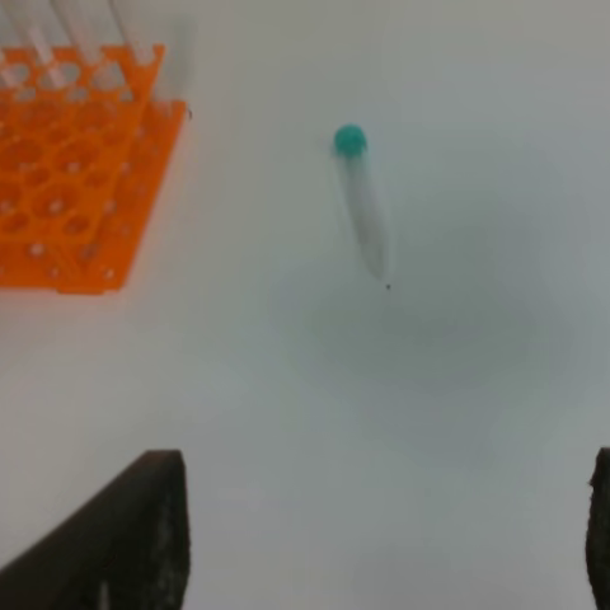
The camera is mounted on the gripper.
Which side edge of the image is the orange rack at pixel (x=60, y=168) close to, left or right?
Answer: left
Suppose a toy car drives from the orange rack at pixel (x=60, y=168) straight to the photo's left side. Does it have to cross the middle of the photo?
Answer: no
